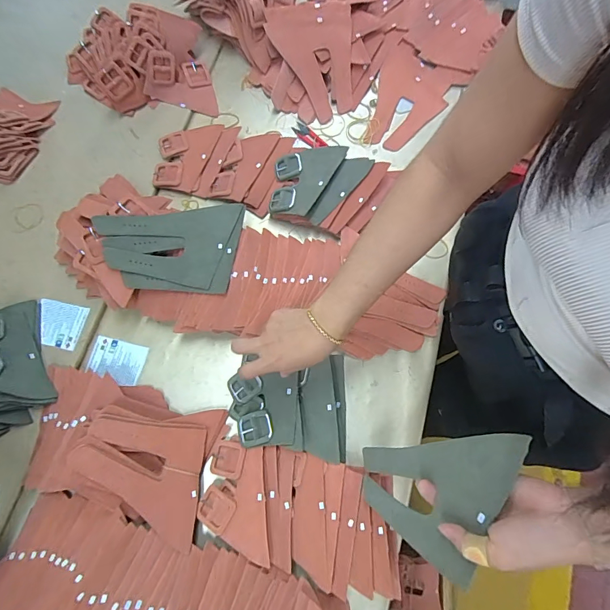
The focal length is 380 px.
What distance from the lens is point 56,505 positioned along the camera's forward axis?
521 millimetres

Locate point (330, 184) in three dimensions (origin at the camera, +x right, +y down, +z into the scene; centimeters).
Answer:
(4.1, -19.7, 61.5)

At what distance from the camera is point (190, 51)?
70.1 centimetres

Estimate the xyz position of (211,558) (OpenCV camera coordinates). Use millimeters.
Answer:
(-119, 322, 477)

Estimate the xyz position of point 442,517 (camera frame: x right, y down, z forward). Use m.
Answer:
(0.137, 0.212, 0.375)

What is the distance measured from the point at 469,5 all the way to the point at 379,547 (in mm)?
930

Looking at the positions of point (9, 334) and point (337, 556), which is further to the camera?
point (9, 334)

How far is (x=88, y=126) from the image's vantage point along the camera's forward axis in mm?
696

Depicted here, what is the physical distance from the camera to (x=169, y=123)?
2.292 feet

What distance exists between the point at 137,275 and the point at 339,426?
1.193 ft

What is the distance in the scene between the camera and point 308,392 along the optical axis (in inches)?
21.41

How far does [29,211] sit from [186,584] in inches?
24.74

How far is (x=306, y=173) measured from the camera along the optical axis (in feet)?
2.041

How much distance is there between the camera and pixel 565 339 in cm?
32.1

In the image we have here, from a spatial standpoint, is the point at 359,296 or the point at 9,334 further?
the point at 9,334

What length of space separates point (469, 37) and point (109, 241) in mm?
728

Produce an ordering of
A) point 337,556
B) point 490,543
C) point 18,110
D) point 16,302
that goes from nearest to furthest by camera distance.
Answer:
point 490,543 < point 337,556 < point 16,302 < point 18,110

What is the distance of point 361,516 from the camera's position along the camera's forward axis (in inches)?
19.19

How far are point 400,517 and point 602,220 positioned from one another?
0.354 m

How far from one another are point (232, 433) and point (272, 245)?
0.289 meters

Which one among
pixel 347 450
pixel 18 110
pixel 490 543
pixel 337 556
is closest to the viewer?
pixel 490 543

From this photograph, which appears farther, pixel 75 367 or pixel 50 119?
pixel 50 119

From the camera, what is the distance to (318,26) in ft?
2.147
